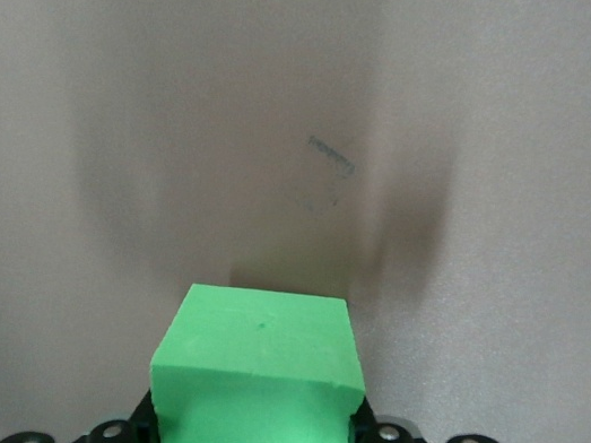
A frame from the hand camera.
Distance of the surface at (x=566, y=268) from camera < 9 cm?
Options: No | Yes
No
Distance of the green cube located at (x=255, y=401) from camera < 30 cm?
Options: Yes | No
Yes
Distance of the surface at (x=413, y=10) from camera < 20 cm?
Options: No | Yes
Yes
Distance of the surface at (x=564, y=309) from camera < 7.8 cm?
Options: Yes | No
No
